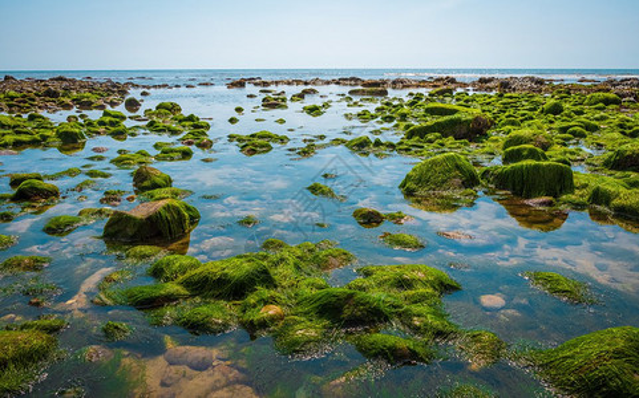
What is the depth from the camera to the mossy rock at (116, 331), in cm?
401.2
